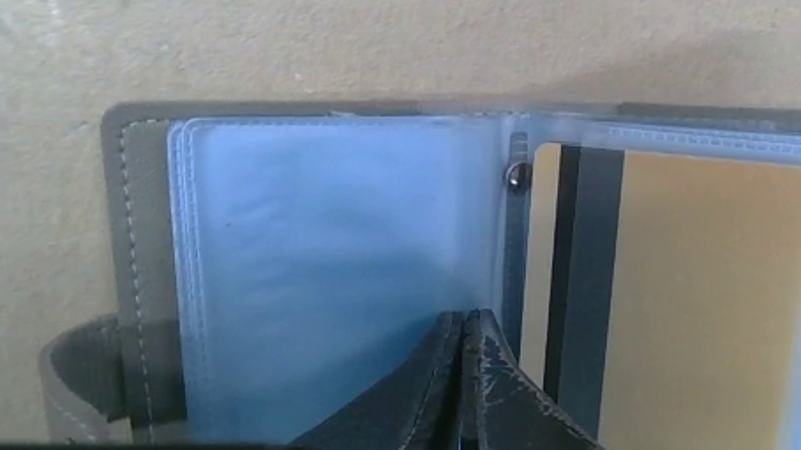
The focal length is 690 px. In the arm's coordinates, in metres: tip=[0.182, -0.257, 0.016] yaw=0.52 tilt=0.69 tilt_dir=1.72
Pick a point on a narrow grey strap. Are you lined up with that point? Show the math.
Narrow grey strap: at (78, 364)
Where the gripper would land if lowered straight down: (455, 316)
Error right in the image ≈ -0.073 m
Error up in the image ≈ 0.001 m
Image right, in the arm's axes = (cos(yaw), sin(yaw)) = (cos(0.52), sin(0.52)) = (0.868, 0.497)
Image up, in the arm's axes = (-sin(yaw), cos(yaw)) = (-0.497, 0.868)
Move = error right × image right + error up × image up = -0.073 × (0.868, 0.497) + 0.001 × (-0.497, 0.868) = (-0.064, -0.035) m
New position = tip + move = (0.182, -0.257) + (-0.064, -0.035) = (0.118, -0.292) m
Length of the move = √((-0.064)² + (-0.035)²) = 0.073 m
Lined up (within 0.02 m)? 0.073 ≥ 0.02, so no
